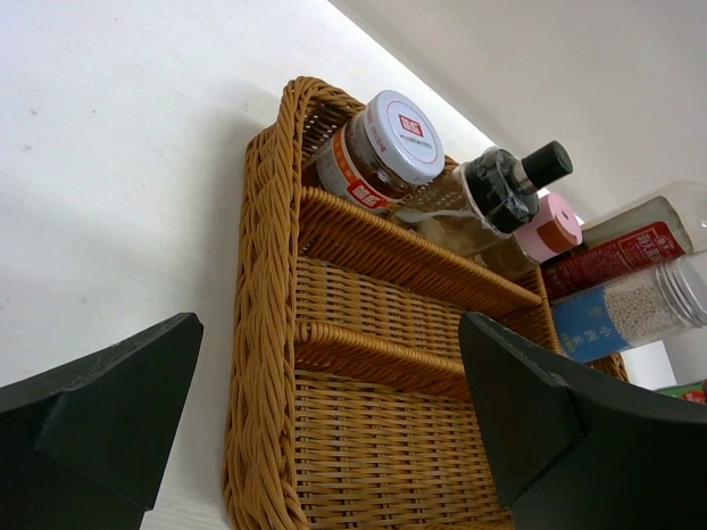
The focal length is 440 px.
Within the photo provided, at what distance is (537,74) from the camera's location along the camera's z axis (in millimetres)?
582

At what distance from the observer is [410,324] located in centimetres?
34.3

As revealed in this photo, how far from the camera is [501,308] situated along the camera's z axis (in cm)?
40.0

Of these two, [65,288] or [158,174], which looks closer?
[65,288]

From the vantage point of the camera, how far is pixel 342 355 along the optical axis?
241mm

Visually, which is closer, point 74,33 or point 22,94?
point 22,94

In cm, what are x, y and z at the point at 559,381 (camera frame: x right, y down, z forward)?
(4.0, 2.2, 8.5)

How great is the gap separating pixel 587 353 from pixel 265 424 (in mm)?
331

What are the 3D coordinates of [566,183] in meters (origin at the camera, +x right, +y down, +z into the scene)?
(0.348, -0.132, 0.732)

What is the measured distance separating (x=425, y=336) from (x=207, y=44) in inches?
11.16

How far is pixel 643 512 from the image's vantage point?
0.203ft

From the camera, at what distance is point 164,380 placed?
0.400ft

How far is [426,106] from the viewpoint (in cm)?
55.0

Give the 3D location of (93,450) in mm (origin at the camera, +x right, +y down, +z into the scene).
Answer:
(-53, 38, 88)

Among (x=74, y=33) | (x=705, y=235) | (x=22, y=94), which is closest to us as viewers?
(x=22, y=94)

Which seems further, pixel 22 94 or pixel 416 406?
pixel 416 406

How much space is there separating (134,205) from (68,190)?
0.033 metres

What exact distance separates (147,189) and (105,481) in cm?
20.2

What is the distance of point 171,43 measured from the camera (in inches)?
12.52

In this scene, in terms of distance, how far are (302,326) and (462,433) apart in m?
0.190

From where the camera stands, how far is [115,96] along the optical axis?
0.270 metres

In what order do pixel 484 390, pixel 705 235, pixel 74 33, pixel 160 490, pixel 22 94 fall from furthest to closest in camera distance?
pixel 705 235, pixel 74 33, pixel 22 94, pixel 160 490, pixel 484 390

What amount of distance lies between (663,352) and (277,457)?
0.797 m
